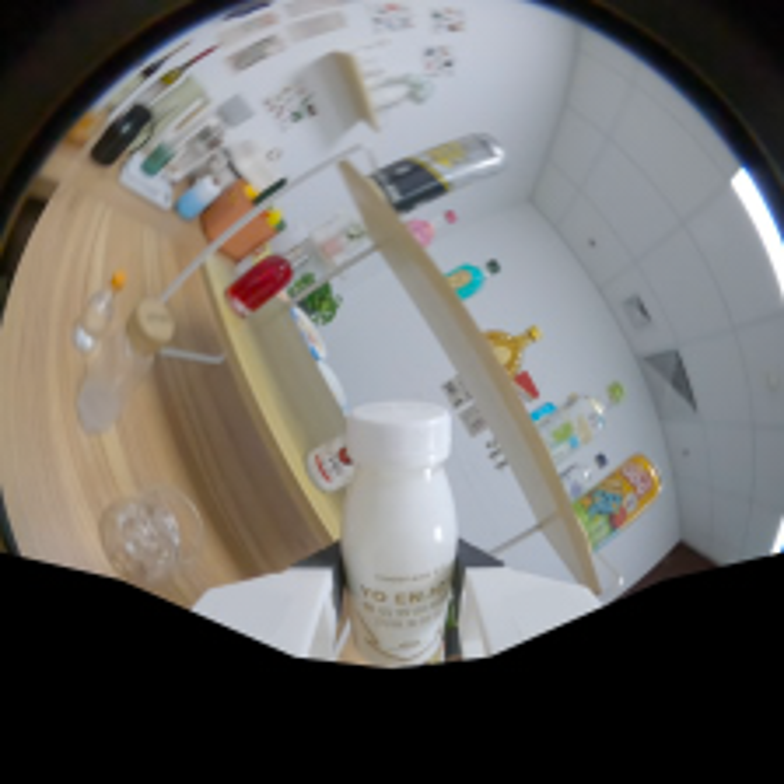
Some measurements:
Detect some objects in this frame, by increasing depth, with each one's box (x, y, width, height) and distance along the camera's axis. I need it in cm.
- colorful snack can: [574, 455, 88, 95], 19.2 cm
- clear bottle green cap: [606, 382, 20, 20], 21.0 cm
- wooden shelf: [340, 161, 262, 434], 22.3 cm
- black and silver bottle: [371, 133, 133, 81], 22.4 cm
- red bottle: [224, 256, 70, 59], 24.9 cm
- wooden shelf: [203, 256, 143, 283], 27.8 cm
- teal bottle: [444, 259, 56, 42], 33.0 cm
- orange bottle: [200, 178, 84, 84], 57.5 cm
- green plant: [287, 273, 56, 53], 141.6 cm

